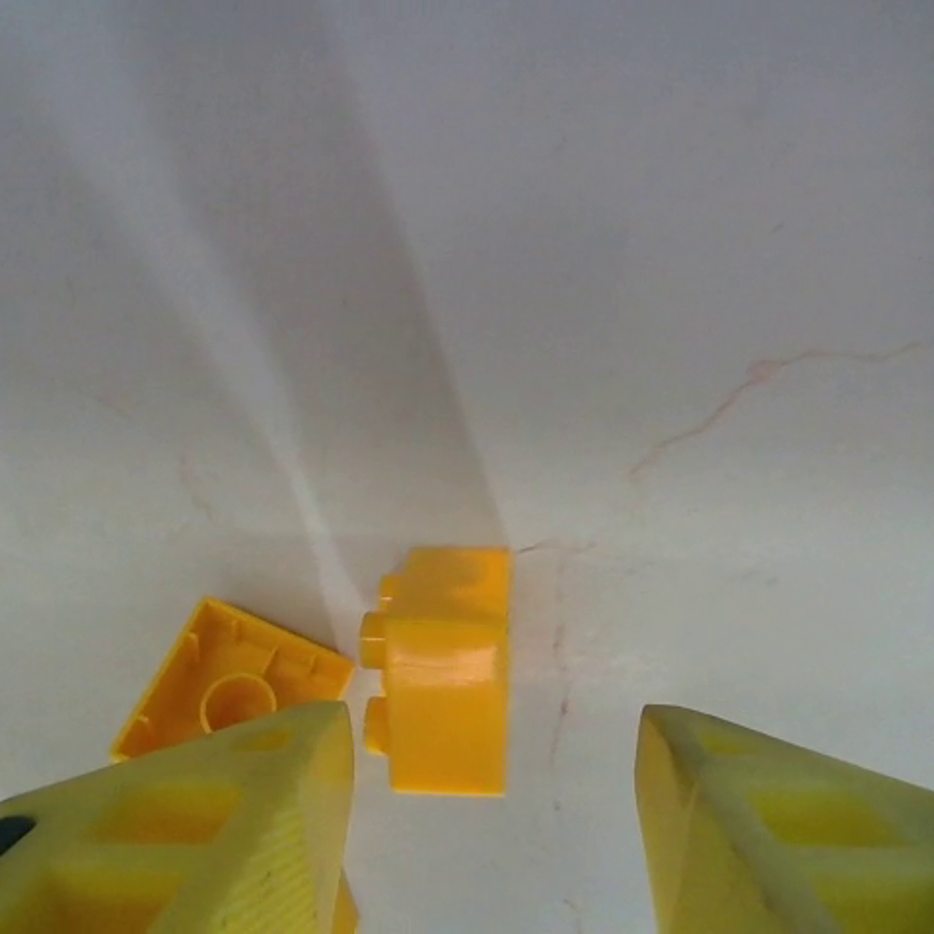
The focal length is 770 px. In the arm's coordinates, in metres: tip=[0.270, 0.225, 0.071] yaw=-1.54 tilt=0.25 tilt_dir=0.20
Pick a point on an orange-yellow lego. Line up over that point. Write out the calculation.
Orange-yellow lego: pixel (436, 631)
Going straight down, the gripper lands at: (503, 649)
Offset right in the picture ≈ -0.011 m
Offset up in the picture ≈ 0.002 m
Picture right, in the arm's axes = (cos(yaw), sin(yaw)) = (cos(-1.54), sin(-1.54)) = (0.031, -1.000)
Picture up, in the arm's axes = (-sin(yaw), cos(yaw)) = (1.000, 0.031)
Move = offset right × picture right + offset up × picture up = -0.011 × (0.031, -1.000) + 0.002 × (1.000, 0.031) = (0.002, 0.011) m
Goal = tip + move = (0.270, 0.225) + (0.002, 0.011) = (0.272, 0.236) m
Distance to move = √(0.002² + 0.011²) = 0.011 m
Lined up before the move (within 0.02 m)? 0.011 < 0.02, so yes
